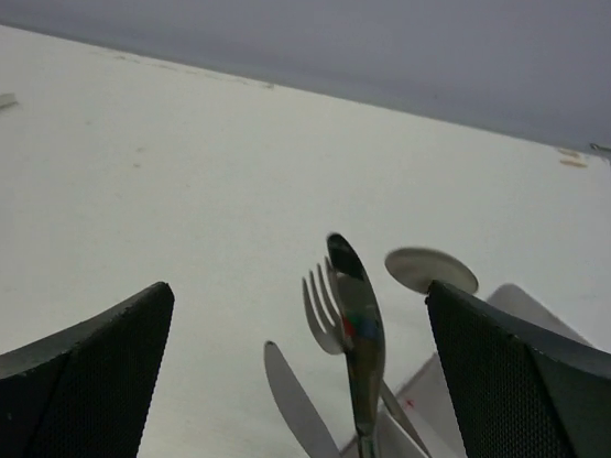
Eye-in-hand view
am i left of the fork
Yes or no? yes
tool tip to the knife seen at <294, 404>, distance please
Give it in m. 0.11 m
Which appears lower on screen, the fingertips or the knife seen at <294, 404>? the knife seen at <294, 404>
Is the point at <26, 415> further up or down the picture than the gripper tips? down
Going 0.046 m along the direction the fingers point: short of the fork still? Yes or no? no
